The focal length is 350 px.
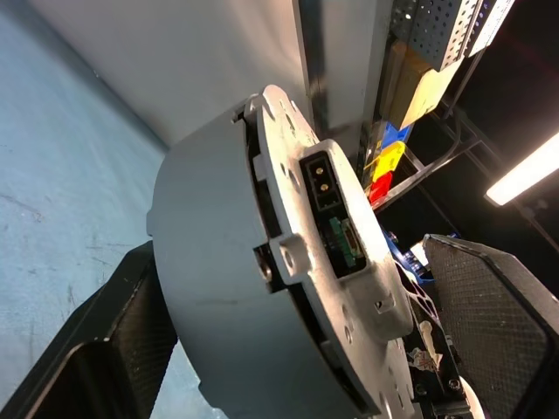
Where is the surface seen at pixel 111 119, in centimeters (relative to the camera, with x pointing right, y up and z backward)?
(-25.7, 14.3, -52.2)

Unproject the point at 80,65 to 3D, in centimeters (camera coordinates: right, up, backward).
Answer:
(-31.7, 23.6, -54.3)

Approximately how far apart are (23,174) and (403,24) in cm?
60.2

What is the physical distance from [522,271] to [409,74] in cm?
66.8

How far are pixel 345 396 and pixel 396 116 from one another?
0.803m

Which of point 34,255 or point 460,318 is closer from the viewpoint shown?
point 460,318

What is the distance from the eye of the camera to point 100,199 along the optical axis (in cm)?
33.3

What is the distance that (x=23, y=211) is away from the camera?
0.723ft

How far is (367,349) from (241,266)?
3.2 cm

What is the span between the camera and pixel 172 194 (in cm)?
7.4

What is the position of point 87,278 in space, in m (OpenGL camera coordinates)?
(-0.135, -0.047, -0.240)

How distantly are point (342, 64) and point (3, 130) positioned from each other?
2.367 feet

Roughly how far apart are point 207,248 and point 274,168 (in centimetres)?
2.0

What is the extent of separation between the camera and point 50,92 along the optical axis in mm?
373

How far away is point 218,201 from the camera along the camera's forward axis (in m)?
0.068

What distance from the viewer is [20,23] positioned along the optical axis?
0.422 m

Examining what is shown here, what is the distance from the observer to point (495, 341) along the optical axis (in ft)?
0.229

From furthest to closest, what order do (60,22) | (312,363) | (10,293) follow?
1. (60,22)
2. (10,293)
3. (312,363)

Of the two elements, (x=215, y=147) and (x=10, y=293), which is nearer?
(x=215, y=147)

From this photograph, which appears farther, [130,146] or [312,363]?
[130,146]

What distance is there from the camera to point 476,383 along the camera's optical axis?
76 mm

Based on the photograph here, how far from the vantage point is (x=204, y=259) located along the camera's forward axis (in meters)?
0.066

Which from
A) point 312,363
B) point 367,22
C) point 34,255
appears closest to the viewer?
point 312,363
